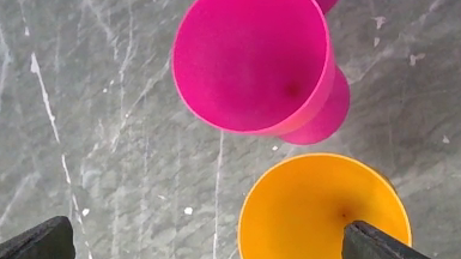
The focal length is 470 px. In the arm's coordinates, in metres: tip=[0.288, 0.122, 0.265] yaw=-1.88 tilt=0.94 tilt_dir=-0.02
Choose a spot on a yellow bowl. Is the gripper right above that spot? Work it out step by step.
Yellow bowl: pixel (297, 211)
Where the gripper would land: (302, 203)
Gap right in the picture ~ -0.004 m
Gap up in the picture ~ -0.004 m
Picture right, in the arm's axes = (cos(yaw), sin(yaw)) = (cos(-1.88), sin(-1.88)) = (-0.304, -0.953)
Picture up, in the arm's axes = (-sin(yaw), cos(yaw)) = (0.953, -0.304)
Move = gap right * picture right + gap up * picture up = -0.004 * (-0.304, -0.953) + (-0.004) * (0.953, -0.304) = (-0.003, 0.005) m
Target = tip + move = (0.288, 0.122) + (-0.003, 0.005) = (0.285, 0.127) m
Length of the move = sqrt((-0.003)**2 + 0.005**2) = 0.006 m
Lined up (within 0.02 m)? 0.006 < 0.02, so yes
